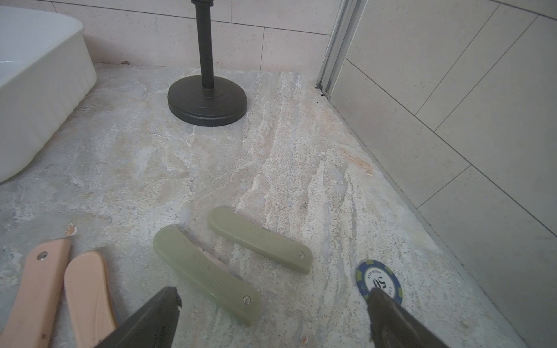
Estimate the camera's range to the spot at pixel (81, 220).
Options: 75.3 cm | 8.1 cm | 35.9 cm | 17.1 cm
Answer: 17.1 cm
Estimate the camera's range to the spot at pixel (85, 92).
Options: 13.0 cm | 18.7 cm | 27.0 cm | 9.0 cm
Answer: 27.0 cm
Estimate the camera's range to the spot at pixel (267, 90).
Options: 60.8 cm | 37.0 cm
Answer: 37.0 cm
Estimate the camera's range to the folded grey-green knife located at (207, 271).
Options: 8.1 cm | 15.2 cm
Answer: 15.2 cm
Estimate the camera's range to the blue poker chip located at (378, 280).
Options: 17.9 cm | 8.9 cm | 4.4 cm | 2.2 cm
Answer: 17.9 cm
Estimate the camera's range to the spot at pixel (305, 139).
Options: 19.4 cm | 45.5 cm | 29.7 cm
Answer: 29.7 cm
